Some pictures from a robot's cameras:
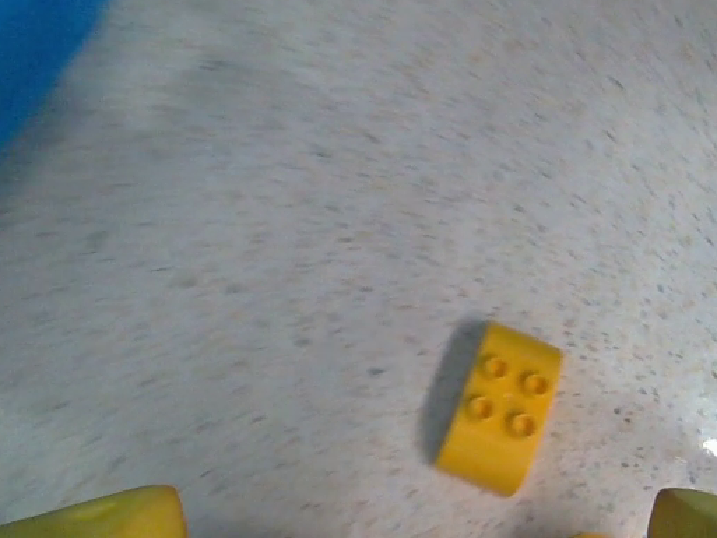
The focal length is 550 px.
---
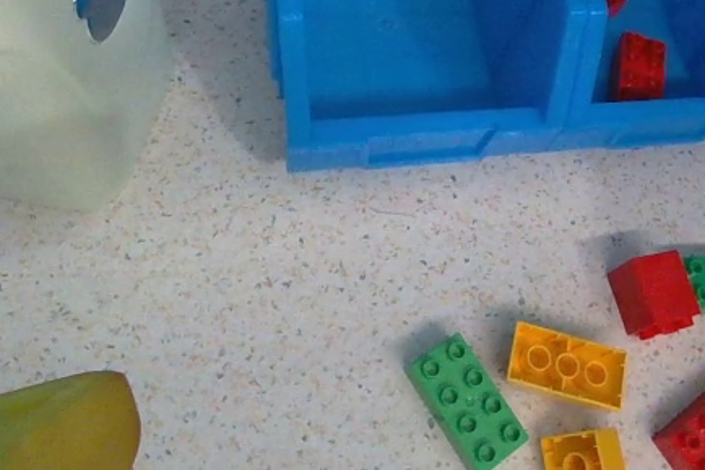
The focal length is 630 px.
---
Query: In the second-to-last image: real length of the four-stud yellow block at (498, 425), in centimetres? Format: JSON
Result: {"answer_cm": 6.0}
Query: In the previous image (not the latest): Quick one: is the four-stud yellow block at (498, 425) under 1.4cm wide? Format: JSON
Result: {"answer": false}
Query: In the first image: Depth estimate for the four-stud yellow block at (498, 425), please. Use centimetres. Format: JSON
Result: {"answer_cm": 19.6}
